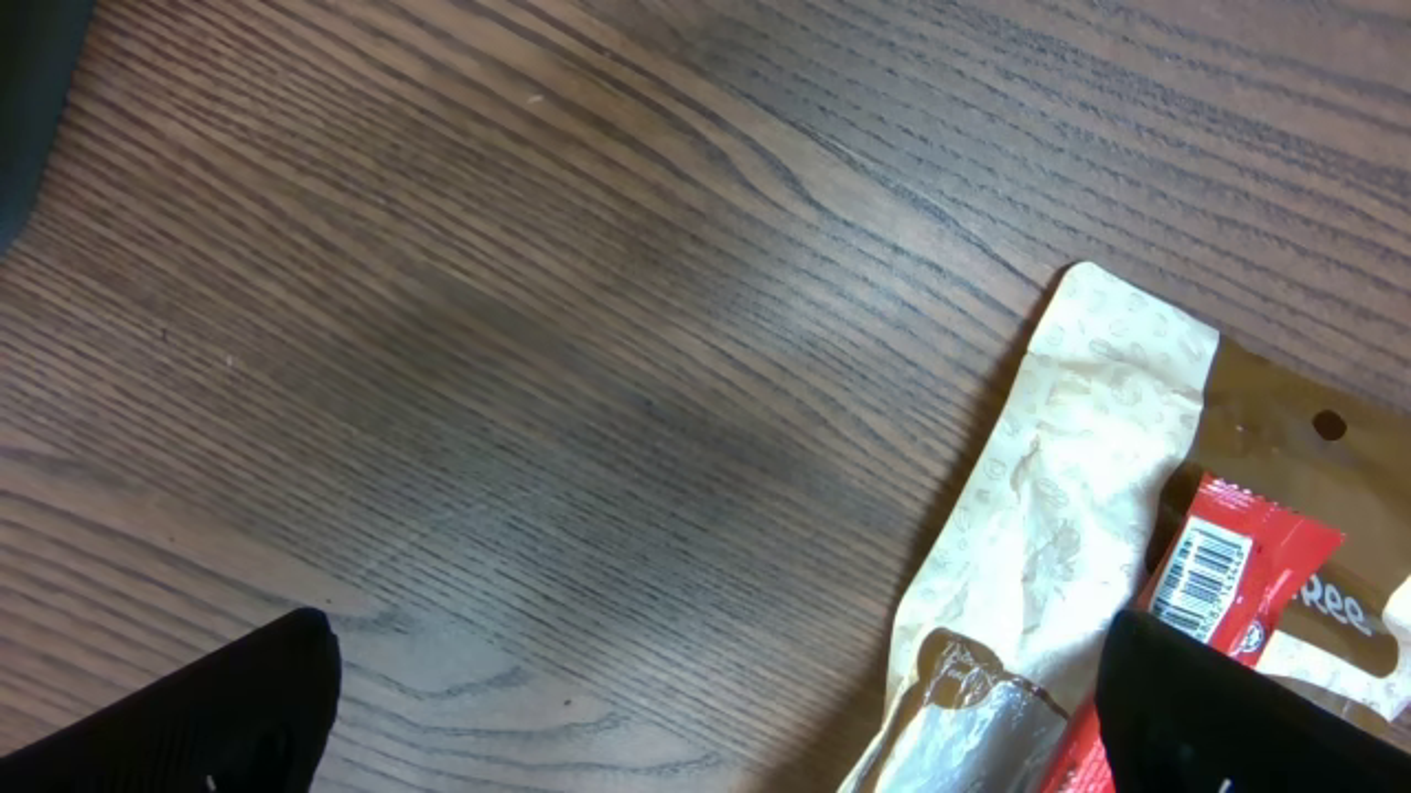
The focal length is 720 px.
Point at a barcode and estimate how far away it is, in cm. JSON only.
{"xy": [1202, 573], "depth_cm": 16.0}
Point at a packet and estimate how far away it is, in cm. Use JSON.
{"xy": [1246, 551], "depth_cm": 15.9}
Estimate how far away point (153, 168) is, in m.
0.173
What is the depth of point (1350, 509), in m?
0.184
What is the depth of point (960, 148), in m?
0.174
